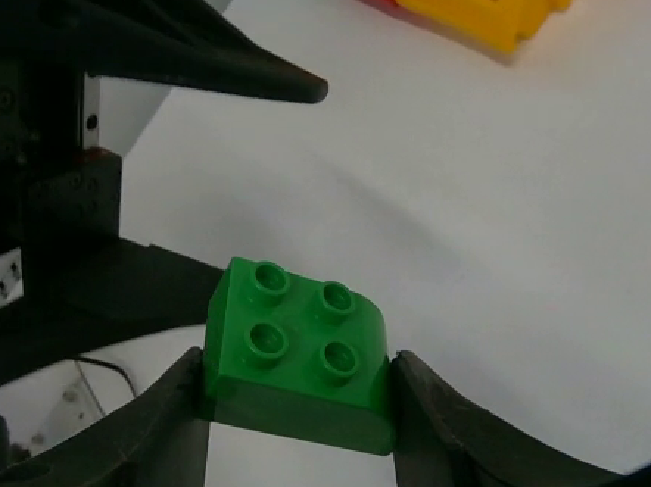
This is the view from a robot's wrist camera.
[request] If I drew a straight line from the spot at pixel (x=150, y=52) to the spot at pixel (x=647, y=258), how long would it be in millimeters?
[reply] 306 millimeters
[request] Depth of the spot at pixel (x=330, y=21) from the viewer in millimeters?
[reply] 560 millimeters
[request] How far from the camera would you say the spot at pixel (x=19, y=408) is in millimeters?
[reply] 618 millimeters
